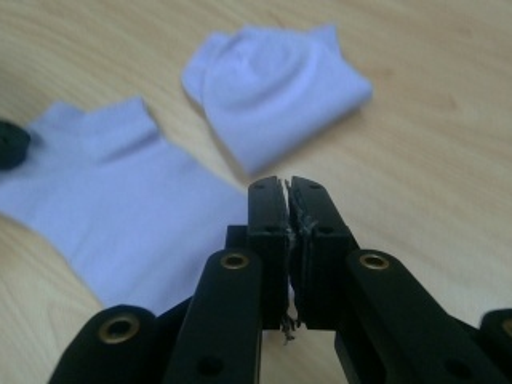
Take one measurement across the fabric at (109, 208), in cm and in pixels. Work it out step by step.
Physical span ≈ 7.9 cm
Edges: (67, 258), (166, 141)
Apparent span = √((166 − 67)² + (258 − 141)²) = 153 px
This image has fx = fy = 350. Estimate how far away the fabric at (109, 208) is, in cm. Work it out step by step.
Depth = focal length × physical span ÷ apparent span = 350 × 7.9 ÷ 153 = 18.1 cm
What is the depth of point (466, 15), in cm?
23.8
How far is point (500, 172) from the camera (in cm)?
18.4
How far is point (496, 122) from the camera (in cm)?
19.8
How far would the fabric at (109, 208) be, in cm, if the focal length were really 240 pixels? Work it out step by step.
Depth = focal length × physical span ÷ apparent span = 240 × 7.9 ÷ 153 = 12.4 cm
